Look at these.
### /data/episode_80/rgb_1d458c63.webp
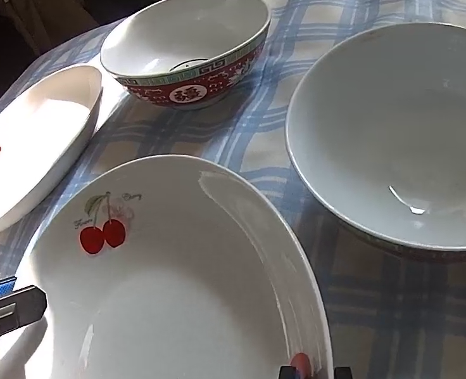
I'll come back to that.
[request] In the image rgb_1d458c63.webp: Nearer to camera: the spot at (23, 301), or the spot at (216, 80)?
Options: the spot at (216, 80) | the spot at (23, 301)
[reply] the spot at (23, 301)
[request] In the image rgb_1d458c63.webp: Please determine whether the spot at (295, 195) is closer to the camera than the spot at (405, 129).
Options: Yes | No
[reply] No
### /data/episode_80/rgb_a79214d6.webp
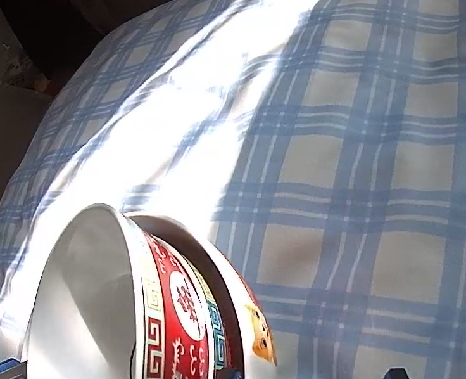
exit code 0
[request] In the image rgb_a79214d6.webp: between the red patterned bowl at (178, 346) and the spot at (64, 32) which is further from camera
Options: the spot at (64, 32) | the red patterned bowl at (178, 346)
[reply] the spot at (64, 32)
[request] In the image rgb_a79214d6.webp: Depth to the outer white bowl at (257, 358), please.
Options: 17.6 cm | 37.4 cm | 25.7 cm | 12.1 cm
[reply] 12.1 cm
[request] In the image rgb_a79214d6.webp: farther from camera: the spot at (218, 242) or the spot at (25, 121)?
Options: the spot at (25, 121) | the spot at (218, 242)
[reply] the spot at (25, 121)
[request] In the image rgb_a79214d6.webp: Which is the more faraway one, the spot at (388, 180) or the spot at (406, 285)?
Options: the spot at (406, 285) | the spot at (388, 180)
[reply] the spot at (388, 180)
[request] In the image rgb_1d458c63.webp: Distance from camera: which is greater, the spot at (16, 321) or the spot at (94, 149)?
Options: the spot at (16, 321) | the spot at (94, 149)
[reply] the spot at (94, 149)
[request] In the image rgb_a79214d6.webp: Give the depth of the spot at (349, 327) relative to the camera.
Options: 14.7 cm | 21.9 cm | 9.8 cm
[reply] 14.7 cm
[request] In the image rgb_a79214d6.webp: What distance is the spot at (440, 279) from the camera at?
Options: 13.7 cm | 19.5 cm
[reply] 13.7 cm
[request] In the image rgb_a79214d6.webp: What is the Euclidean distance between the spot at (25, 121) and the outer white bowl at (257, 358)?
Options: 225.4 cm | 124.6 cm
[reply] 124.6 cm
